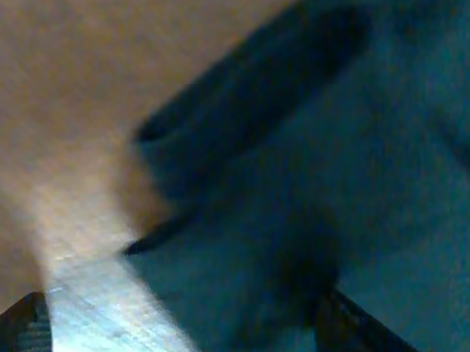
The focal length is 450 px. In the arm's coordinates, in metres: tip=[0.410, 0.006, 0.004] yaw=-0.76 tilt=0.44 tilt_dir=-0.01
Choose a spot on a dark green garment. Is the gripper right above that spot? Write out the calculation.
Dark green garment: at (385, 157)
Going straight down, the gripper lands at: (168, 292)
Offset right in the picture ≈ 0.049 m
Offset up in the picture ≈ 0.031 m
Picture right, in the arm's axes = (cos(yaw), sin(yaw)) = (cos(-0.76), sin(-0.76)) = (0.725, -0.689)
Picture up, in the arm's axes = (-sin(yaw), cos(yaw)) = (0.689, 0.725)
Move = offset right × picture right + offset up × picture up = 0.049 × (0.725, -0.689) + 0.031 × (0.689, 0.725) = (0.057, -0.011) m
Goal = tip + move = (0.410, 0.006) + (0.057, -0.011) = (0.467, -0.005) m
Distance to move = √(0.057² + (-0.011)²) = 0.058 m
Lined up (within 0.02 m)? 0.058 ≥ 0.02, so no
